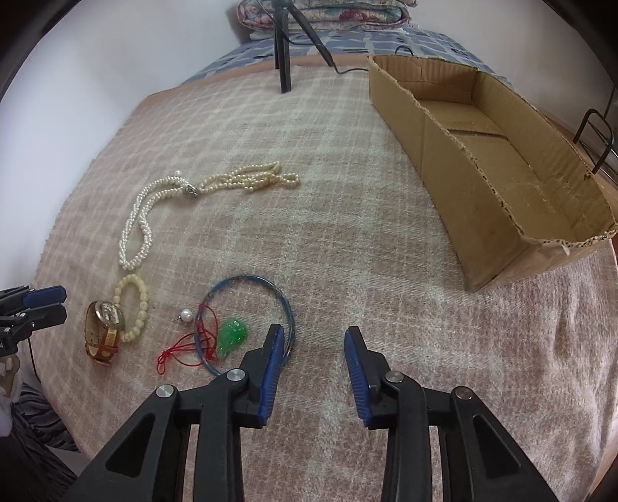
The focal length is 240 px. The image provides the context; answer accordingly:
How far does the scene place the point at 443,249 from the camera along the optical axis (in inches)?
5.61

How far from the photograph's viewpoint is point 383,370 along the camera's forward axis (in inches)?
3.27

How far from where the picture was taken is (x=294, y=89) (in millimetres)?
276

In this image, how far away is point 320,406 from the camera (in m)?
0.116

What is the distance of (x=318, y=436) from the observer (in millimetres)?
109

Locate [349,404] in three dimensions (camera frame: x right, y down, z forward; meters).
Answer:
(0.021, 0.075, 0.115)

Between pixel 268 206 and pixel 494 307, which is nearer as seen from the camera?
pixel 494 307

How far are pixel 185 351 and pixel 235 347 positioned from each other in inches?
1.55

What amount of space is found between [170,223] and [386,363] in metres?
0.208

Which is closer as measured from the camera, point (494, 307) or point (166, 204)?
point (494, 307)

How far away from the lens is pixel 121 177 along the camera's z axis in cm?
26.0

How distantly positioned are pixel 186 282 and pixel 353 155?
173 mm

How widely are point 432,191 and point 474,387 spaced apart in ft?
0.439

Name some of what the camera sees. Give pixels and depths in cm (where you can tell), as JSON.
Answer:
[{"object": "blue hoop", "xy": [247, 320]}, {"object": "loose pearl", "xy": [187, 316], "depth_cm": 14.7}, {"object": "green charm", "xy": [231, 336], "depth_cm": 13.9}, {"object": "cardboard box", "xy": [494, 162], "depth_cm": 16.3}]

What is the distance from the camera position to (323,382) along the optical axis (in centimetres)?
12.2

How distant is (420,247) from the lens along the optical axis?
146 millimetres

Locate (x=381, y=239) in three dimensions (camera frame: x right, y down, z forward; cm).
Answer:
(4.7, -1.9, 15.2)
